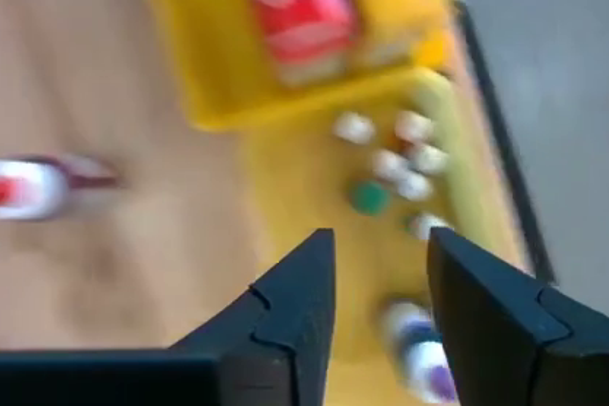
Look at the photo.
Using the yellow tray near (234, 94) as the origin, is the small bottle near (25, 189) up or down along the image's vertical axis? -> Down
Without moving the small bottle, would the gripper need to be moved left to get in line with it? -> Yes
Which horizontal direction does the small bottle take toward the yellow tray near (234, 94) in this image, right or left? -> Right
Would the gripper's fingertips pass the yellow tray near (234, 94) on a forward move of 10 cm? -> No
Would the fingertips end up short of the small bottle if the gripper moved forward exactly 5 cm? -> Yes
